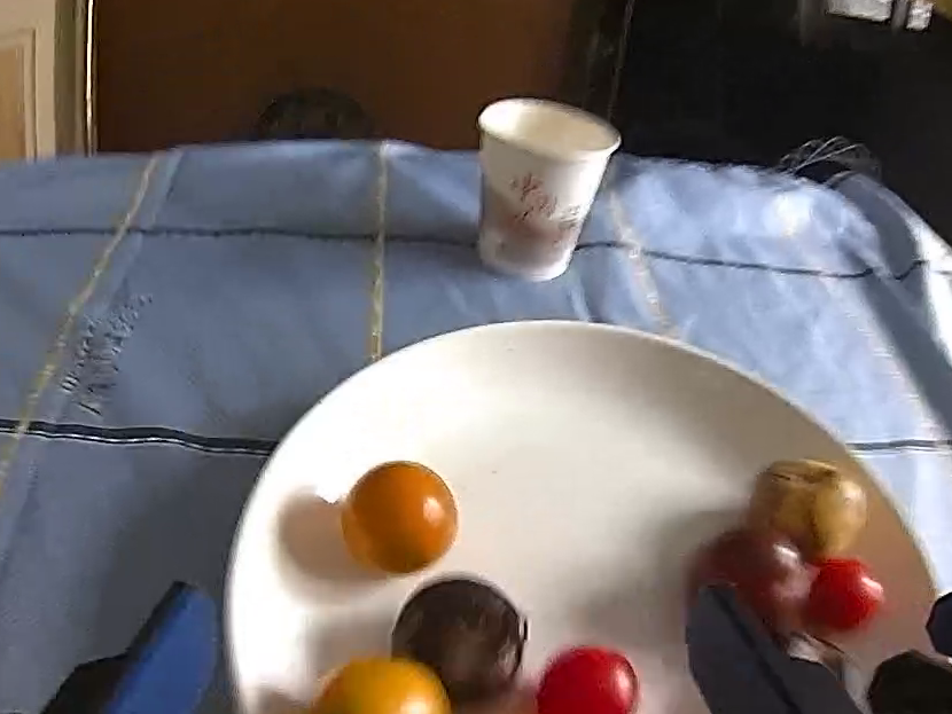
Q: How wide is the paper cup, for grasping purposes? Roughly is fine. Spell it out.
A: Six centimetres
Q: What's the camera depth reading for the dark fruit near [462, 628]? Roughly is fine. Spell it out.
A: Twenty centimetres
Q: How far would I have to move to get from the paper cup near [546, 153] to the dark fruit near [462, 628] in a straight line? Roughly is fine. Spell it out.
A: Twenty-three centimetres
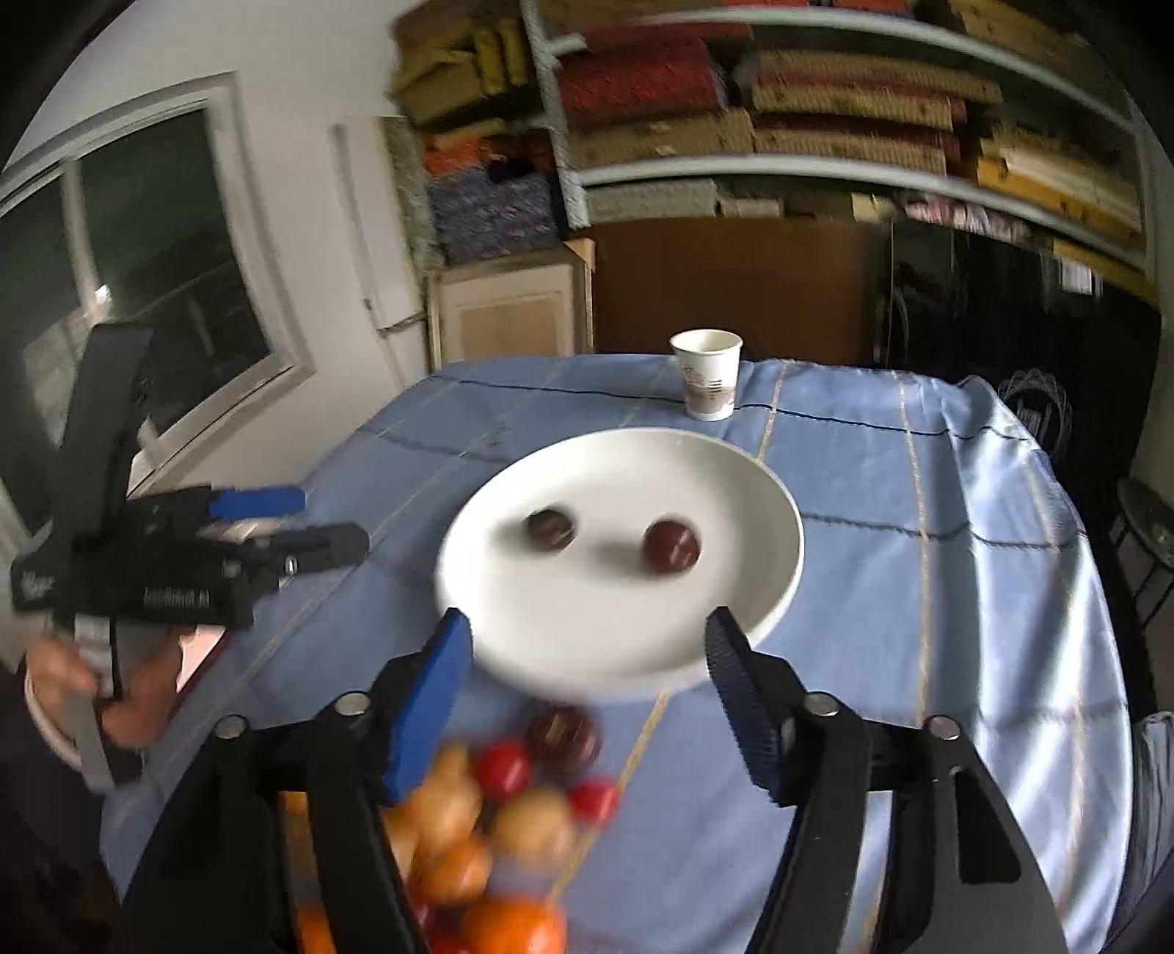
Q: How wide is the smooth dark purple fruit near [670, 548], for grasping purposes? Roughly is fine. Spell it out.
A: Four centimetres
Q: What's the camera depth reading for the paper cup? Roughly is fine. Spell it out.
A: Forty-one centimetres
Q: How far would I have to move to get from the smooth dark purple fruit near [670, 548] to the white plate near [580, 624] in a straight line? Roughly is fine. Spell it out.
A: Eight centimetres
